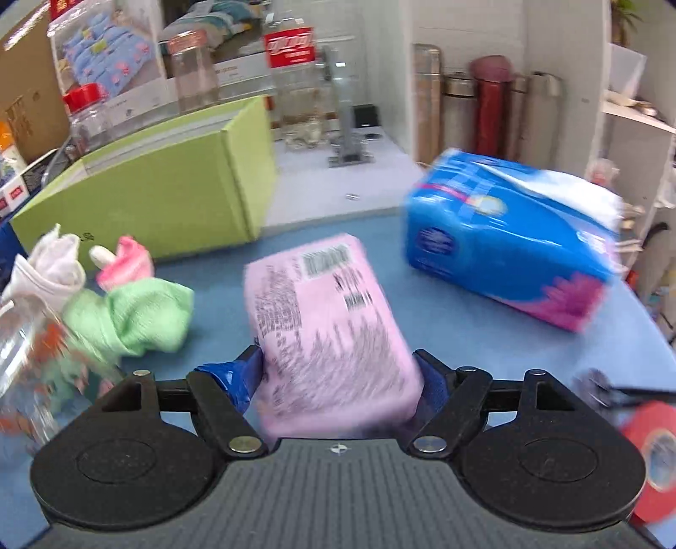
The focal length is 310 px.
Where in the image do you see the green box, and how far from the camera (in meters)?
[169,203], 0.201 meters

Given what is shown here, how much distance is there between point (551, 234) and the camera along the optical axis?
5.50 inches

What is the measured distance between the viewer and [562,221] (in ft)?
0.47

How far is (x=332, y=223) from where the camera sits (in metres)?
0.25

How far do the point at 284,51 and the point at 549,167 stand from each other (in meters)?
0.47

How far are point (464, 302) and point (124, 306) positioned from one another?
0.20 meters

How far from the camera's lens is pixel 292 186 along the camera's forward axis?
300mm

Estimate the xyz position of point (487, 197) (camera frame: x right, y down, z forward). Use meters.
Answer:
(0.086, -0.045, 0.166)

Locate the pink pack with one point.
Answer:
(330, 334)

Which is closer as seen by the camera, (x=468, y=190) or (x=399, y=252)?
(x=468, y=190)

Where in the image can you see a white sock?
(53,264)

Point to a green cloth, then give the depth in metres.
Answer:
(135, 317), 0.156 metres

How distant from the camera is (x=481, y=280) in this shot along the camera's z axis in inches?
6.85

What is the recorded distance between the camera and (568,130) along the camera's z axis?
38.1cm

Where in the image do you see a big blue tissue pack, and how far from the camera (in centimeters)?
[507, 249], 15.0 centimeters

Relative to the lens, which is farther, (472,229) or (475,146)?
(475,146)

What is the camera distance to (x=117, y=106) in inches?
14.49

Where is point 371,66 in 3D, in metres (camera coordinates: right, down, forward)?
(0.047, -0.313, 0.396)

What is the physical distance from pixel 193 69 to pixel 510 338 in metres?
0.42

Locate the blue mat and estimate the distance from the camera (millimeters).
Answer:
(444, 321), 177 millimeters

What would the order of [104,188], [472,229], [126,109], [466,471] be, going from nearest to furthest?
[466,471] → [472,229] → [104,188] → [126,109]

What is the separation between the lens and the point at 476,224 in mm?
157

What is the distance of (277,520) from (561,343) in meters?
0.18
